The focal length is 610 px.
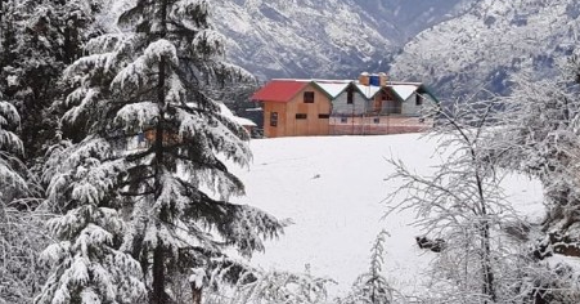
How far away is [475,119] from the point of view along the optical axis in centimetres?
956

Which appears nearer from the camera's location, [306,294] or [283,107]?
[306,294]

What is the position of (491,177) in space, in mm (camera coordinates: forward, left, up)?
(9651, -3103, -371)

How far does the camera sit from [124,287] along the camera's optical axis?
11.2 metres

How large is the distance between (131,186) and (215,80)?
9.33ft

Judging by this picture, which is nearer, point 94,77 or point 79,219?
point 79,219

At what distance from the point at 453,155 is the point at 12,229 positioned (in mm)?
10636

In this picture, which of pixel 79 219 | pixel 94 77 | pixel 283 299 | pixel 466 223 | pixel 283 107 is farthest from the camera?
pixel 283 107

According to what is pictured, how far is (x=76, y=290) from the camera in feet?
33.9

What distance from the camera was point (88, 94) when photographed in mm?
12293

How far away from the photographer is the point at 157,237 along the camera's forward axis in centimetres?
1182

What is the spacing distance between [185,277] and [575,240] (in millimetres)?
12567

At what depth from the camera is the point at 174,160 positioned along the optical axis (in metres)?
13.0

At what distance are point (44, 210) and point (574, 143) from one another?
17371mm

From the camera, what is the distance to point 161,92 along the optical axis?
12.2 metres

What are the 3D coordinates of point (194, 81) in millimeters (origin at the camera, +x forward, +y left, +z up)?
(12746, 2019, 1486)

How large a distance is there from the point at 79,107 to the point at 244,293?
7.23 m

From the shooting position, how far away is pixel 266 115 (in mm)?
59759

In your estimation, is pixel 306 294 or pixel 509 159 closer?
pixel 306 294

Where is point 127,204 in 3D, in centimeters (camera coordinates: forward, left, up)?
(1240, 331, -105)

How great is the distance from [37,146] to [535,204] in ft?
67.5

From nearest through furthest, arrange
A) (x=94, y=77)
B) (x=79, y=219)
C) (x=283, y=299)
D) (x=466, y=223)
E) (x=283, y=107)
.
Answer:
(x=283, y=299)
(x=466, y=223)
(x=79, y=219)
(x=94, y=77)
(x=283, y=107)

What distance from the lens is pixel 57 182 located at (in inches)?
463
